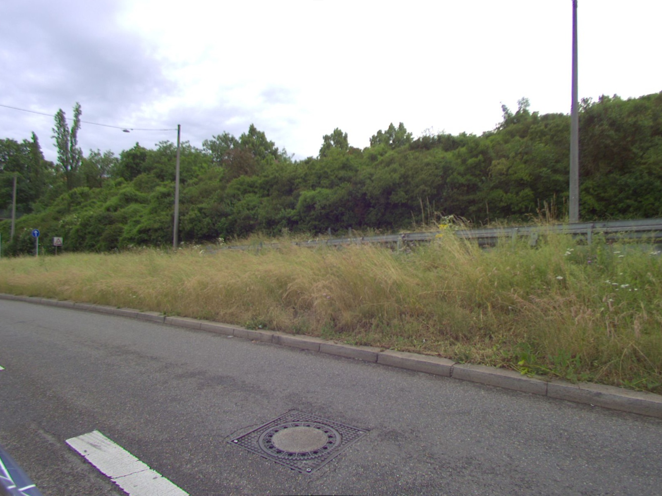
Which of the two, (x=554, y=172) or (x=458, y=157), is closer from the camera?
(x=554, y=172)

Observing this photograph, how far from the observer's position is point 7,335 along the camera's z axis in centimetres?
770

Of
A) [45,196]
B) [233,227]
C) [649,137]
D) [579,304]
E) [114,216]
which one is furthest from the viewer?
[45,196]

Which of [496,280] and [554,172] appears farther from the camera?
[554,172]

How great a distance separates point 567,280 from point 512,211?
18057mm

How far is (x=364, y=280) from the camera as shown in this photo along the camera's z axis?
739 cm

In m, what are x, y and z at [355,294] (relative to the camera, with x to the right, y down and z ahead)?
(0.45, 0.84, 7.68)

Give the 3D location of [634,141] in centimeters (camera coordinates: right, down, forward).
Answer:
(1419, -488, 1971)

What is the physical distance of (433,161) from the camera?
2791cm

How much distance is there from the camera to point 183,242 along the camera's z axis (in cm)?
3694

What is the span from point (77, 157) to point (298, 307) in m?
71.6

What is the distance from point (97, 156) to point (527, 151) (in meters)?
77.0

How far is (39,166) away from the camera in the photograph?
72.5m

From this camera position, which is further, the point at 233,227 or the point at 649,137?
the point at 233,227

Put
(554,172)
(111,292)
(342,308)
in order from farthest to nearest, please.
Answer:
(554,172)
(111,292)
(342,308)

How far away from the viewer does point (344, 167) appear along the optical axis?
1349 inches

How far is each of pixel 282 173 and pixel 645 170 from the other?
26.8 metres

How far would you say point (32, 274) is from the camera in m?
15.6

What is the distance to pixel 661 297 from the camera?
5154 mm

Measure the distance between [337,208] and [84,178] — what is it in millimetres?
56527

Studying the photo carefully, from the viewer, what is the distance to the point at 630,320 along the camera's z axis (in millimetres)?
4344

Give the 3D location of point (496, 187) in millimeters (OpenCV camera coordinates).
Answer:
(9090, -3263, 22908)

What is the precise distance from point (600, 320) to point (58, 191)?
7787 centimetres
